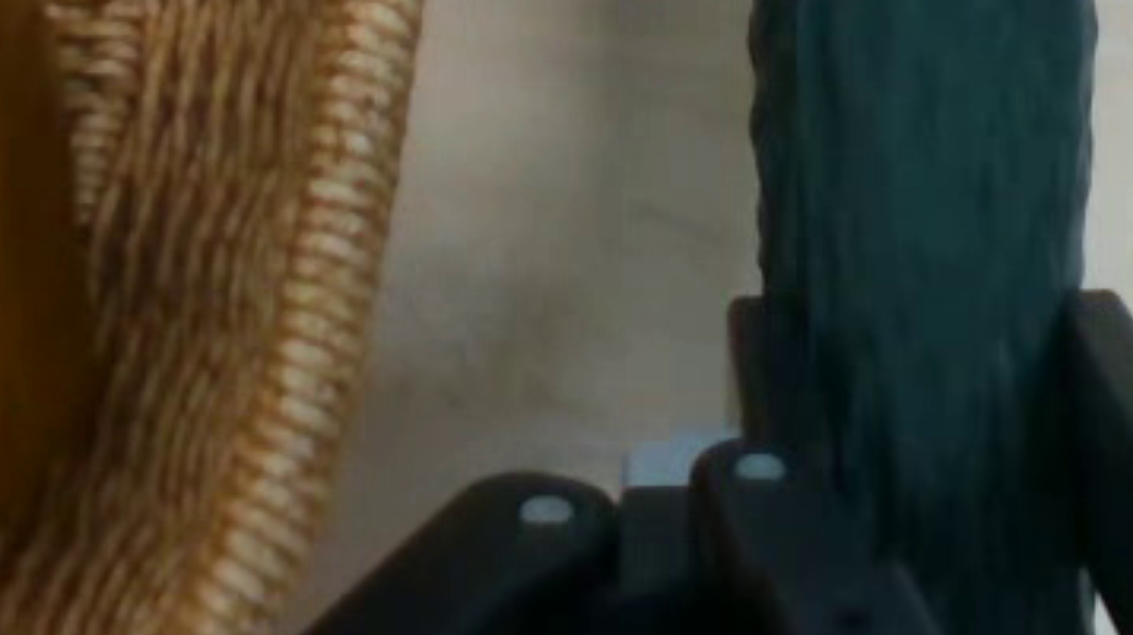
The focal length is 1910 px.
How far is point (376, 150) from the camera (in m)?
0.20
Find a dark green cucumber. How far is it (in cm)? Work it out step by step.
Location: (925, 30)
Opposite edges: (756, 60), (1090, 60)
Apparent span = 1090 − 756 = 334 px
Actual span ≈ 3.3 cm
Depth = focal length × actual span ÷ apparent span = 1910 × 3.3 ÷ 334 = 18.9 cm
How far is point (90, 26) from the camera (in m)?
0.28
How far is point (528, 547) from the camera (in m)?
0.14
